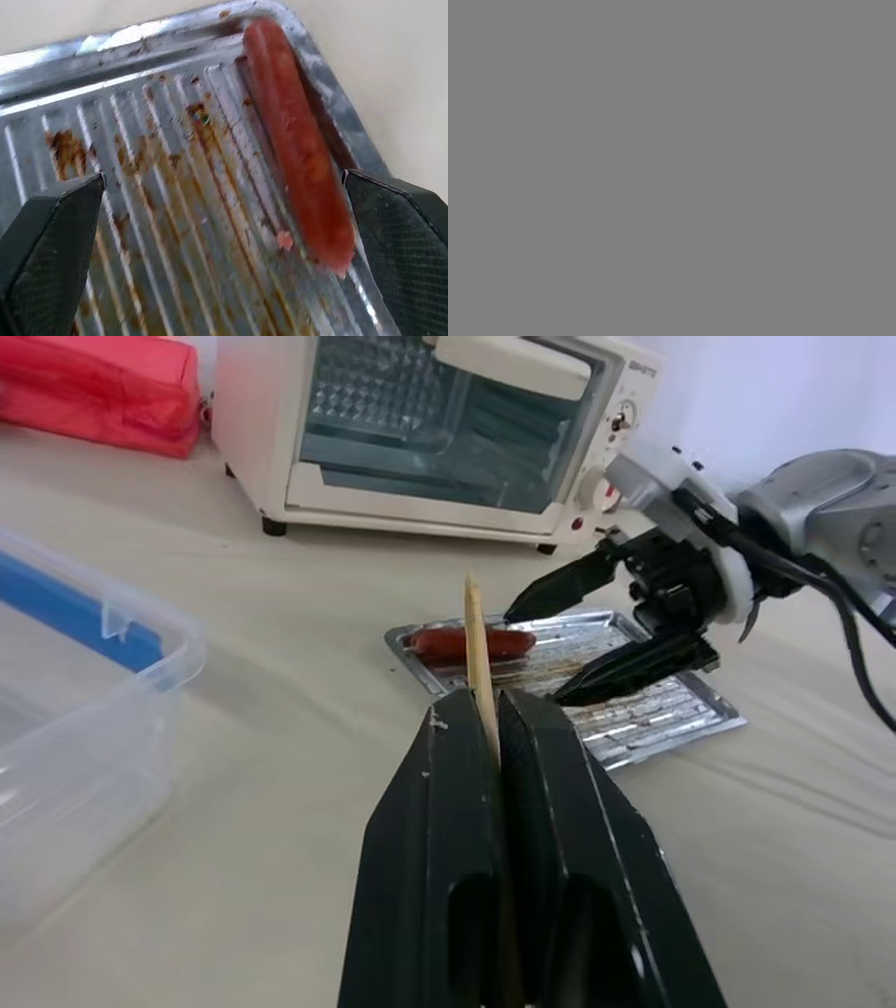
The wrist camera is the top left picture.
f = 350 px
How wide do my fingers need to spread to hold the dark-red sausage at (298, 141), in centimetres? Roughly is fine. About 2 cm.
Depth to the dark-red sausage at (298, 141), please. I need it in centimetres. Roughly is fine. Roughly 13 cm from the viewpoint.
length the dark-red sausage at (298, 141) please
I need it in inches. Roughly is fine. Approximately 4 in.
